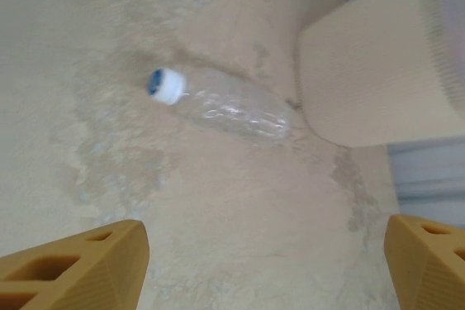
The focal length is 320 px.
For the beige bin at pixel (378,83) to line up with the gripper, a person would need to move it in this view to the left.
In this picture, the white cap at pixel (168,84) is positioned, with respect to the beige bin at pixel (378,83), to the left.
